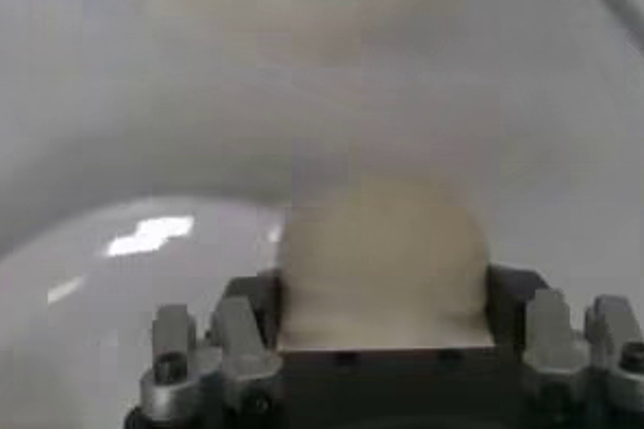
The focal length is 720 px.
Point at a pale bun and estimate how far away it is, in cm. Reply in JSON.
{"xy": [384, 253], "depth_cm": 22.2}
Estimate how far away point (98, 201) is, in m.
0.396
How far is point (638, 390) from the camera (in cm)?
15.5
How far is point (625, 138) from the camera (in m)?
0.457
